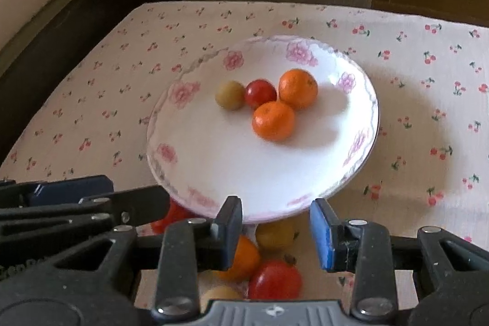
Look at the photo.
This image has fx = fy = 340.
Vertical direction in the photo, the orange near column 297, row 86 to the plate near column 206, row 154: down.
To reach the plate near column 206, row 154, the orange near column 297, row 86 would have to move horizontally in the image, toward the left.
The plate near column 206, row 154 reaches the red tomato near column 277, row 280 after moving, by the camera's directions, 5.8 cm to the right, 6.9 cm down and 8.8 cm back.
